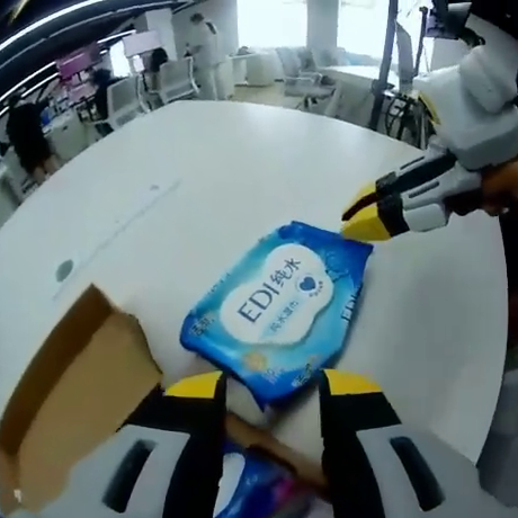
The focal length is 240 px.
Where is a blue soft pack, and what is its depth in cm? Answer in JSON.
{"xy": [273, 320], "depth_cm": 18.8}
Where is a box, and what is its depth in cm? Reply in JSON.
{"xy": [92, 371], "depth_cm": 16.5}
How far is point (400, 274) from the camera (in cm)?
25.7
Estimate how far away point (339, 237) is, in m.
0.24
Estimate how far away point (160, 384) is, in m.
0.11
